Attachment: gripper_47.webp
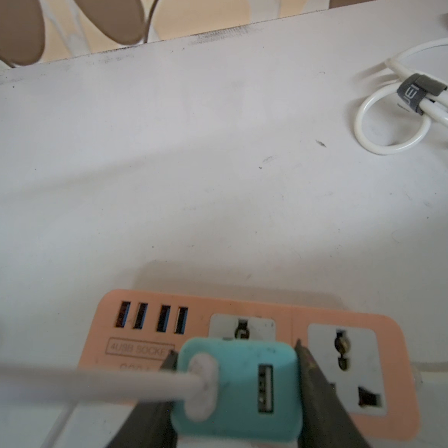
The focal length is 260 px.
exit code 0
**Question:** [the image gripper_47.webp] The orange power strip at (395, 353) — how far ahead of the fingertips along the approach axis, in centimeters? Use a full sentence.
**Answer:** Measured along the approach axis, the fingertips are short of the orange power strip at (395, 353) by 2.5 centimeters.

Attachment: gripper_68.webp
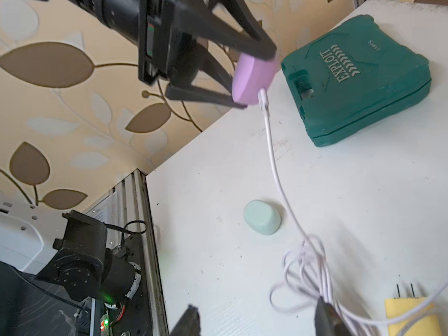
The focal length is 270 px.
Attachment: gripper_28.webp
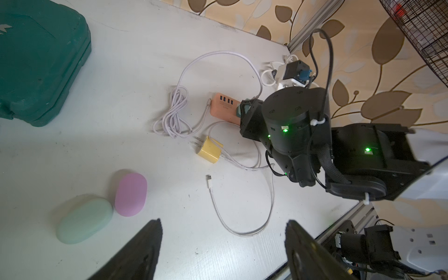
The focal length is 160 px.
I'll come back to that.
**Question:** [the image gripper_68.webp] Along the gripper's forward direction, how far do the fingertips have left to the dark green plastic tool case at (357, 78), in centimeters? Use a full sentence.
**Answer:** The gripper's remaining advance to be level with the dark green plastic tool case at (357, 78) is 37.4 centimeters.

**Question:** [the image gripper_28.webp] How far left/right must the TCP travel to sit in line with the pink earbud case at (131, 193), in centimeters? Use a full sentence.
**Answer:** Measured left/right from the fingertips, the pink earbud case at (131, 193) sits 13.9 centimeters left.

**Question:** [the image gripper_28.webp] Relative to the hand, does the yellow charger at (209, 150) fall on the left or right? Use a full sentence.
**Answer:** Aligning the TCP with the yellow charger at (209, 150) requires a shift to the left.

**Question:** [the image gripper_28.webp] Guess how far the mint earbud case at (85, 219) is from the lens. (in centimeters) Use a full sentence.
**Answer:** The mint earbud case at (85, 219) appears at a camera distance of 20.0 centimeters.

